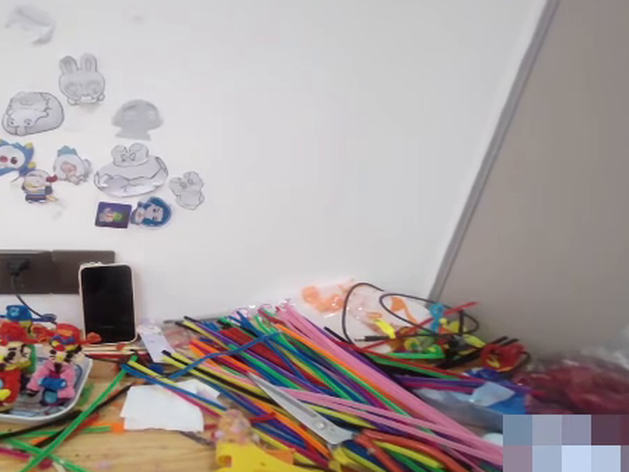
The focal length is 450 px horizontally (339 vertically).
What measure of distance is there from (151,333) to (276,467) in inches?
11.17

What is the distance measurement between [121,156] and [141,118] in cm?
6.5

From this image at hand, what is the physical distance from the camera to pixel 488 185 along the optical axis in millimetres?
780

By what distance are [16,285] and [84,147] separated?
259 millimetres

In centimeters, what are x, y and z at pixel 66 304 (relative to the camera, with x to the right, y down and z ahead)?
(-34.2, 13.2, 56.0)

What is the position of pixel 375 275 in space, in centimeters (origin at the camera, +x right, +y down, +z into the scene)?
(8.1, 8.3, 79.0)

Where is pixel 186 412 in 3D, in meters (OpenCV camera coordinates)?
(-0.132, 0.247, 0.453)

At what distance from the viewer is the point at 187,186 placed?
56.9cm

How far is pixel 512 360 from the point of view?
2.204 feet

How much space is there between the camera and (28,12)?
402 mm

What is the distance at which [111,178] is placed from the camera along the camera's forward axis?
51.4cm

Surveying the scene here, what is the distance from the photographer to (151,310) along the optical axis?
61.8 cm

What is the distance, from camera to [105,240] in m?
0.542

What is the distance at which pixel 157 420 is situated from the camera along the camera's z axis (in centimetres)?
43.0

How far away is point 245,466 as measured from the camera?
1.258 feet

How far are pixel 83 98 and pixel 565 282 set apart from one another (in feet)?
2.452
